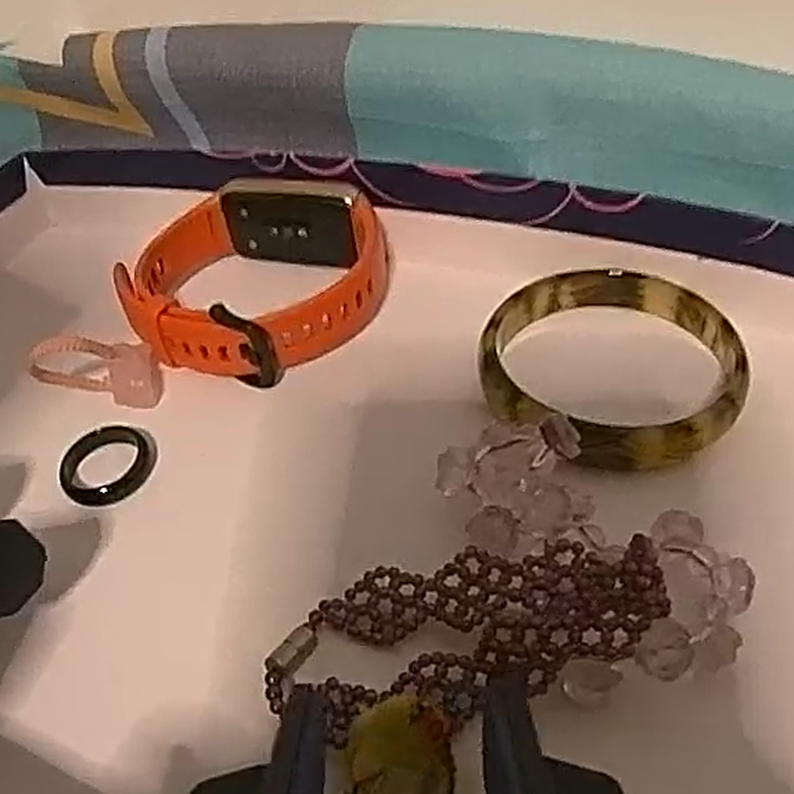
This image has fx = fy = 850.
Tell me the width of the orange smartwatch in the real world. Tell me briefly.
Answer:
roughly 6.7 cm
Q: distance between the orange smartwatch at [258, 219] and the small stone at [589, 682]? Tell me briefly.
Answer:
Looks like 15.6 cm.
